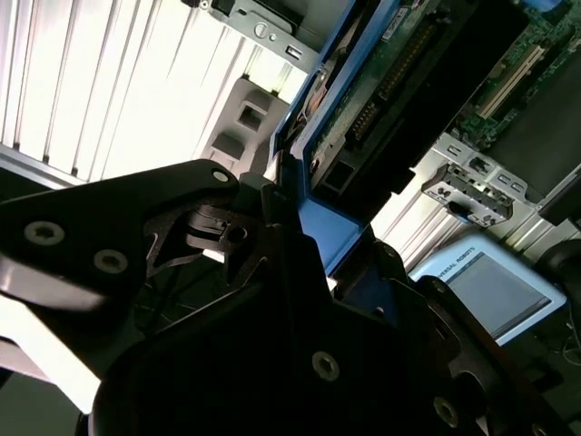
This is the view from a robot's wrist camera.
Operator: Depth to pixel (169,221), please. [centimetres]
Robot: ~9.3 centimetres.
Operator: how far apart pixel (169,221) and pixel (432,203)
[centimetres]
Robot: ~47.7 centimetres.
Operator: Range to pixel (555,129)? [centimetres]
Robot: ~35.0 centimetres.
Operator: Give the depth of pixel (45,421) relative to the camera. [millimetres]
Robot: ~1620 millimetres.
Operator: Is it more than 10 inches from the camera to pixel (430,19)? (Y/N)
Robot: N.
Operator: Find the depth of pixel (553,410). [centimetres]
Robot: ~9.0 centimetres.
